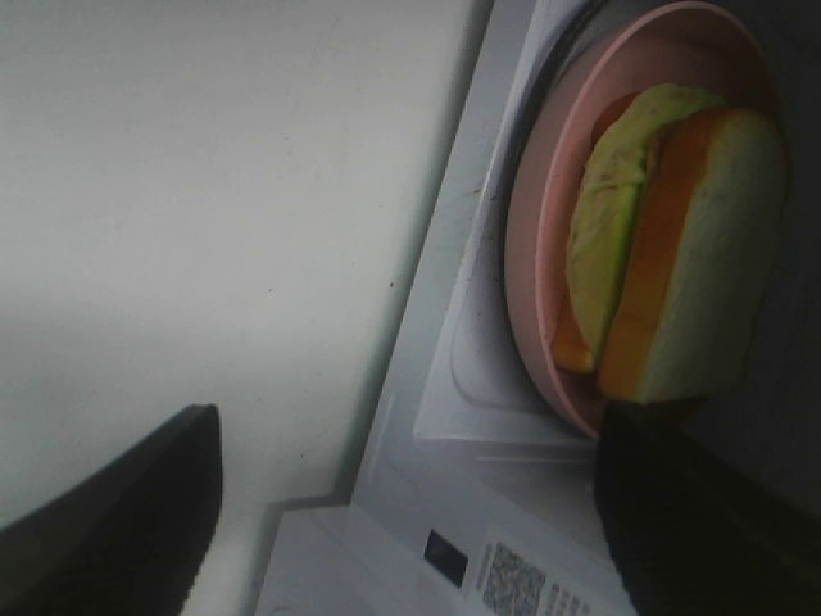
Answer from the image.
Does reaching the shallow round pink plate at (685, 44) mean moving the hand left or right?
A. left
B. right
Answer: B
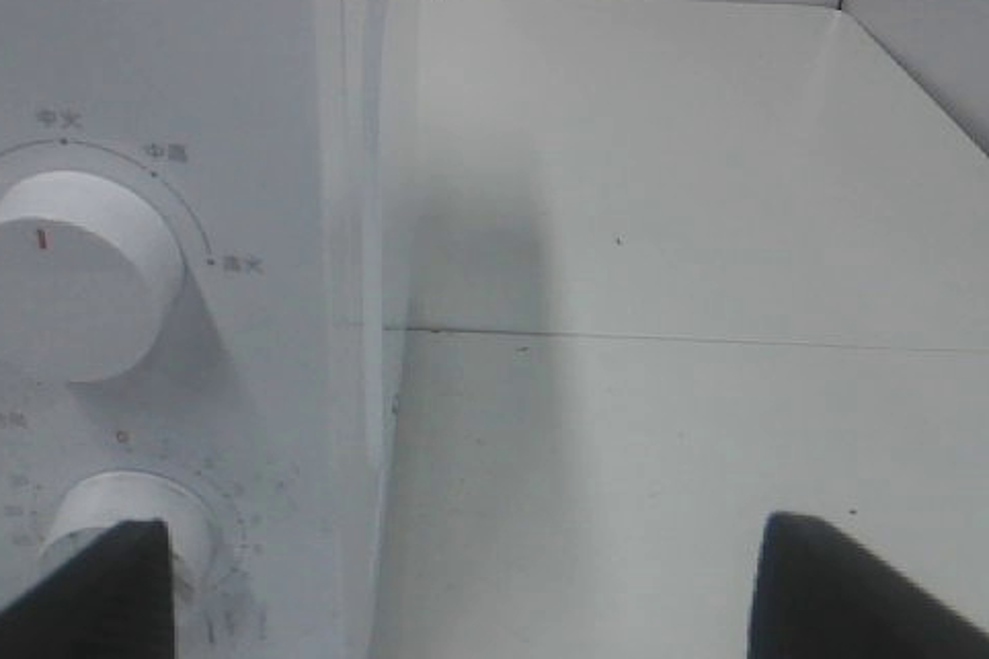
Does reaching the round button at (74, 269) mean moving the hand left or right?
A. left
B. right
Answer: A
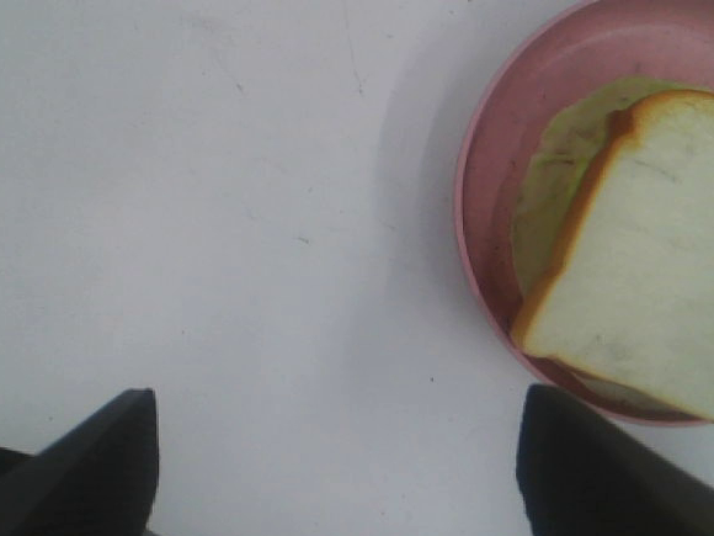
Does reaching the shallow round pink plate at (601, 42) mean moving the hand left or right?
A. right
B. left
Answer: A
